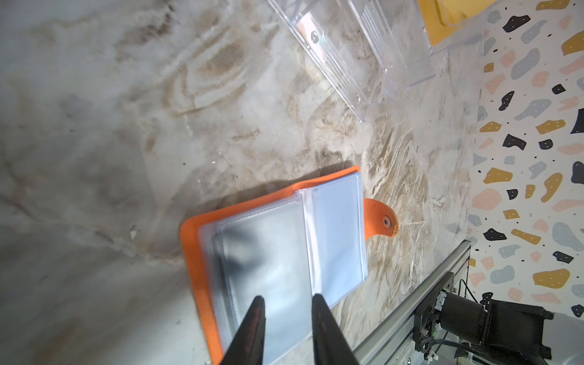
Operator: Relative to the camera, is pixel [308, 297] nearer than pixel [345, 252]?
Robot: Yes
Operator: Is the distance from the camera to pixel [372, 154] greater than the distance to pixel [343, 25]?
Robot: Yes
Operator: How far back from the lens is pixel [352, 138] (inches)? Number only.
Robot: 7.2
Operator: i need the depth for pixel [192, 230]
Measure in inches. Number only.
Robot: 3.9
Operator: How far does pixel [493, 206] lie from the point of view of this shot (inches)? Number only.
Robot: 21.9
